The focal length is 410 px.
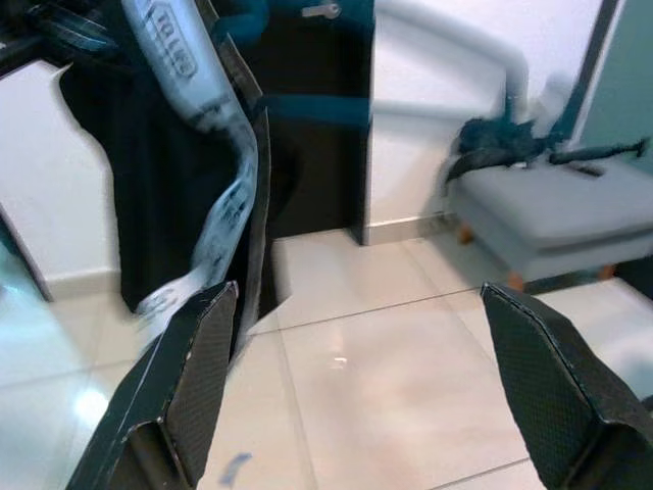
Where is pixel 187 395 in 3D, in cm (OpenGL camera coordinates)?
(-2.5, -2.8, -7.5)

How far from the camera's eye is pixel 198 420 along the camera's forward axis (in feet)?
0.258

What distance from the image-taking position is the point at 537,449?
8.3 cm

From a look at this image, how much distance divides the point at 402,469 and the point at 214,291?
0.964 m

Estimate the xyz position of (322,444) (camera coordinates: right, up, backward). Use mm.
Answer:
(-8, -472, -950)

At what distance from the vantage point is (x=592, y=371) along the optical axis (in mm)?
75

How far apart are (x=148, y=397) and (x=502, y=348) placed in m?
0.080

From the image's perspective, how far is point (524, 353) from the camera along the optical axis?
0.088 meters

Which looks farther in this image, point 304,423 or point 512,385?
point 304,423

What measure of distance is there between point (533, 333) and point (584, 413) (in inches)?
0.75

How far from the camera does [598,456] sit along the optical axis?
0.224 ft

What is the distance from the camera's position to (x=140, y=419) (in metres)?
0.066

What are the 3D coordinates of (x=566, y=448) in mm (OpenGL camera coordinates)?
(43, -37, -73)

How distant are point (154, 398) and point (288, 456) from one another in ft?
3.234

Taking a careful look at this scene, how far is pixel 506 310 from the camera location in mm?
97

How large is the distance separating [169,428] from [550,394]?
0.069 metres

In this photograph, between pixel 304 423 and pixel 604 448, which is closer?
pixel 604 448

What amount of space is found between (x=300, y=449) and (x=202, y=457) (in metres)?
0.970

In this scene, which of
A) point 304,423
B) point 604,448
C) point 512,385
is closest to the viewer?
point 604,448

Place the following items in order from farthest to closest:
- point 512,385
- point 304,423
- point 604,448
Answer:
point 304,423
point 512,385
point 604,448

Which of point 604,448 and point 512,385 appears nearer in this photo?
point 604,448

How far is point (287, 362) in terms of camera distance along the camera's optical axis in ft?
3.600

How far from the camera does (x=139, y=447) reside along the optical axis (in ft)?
0.212
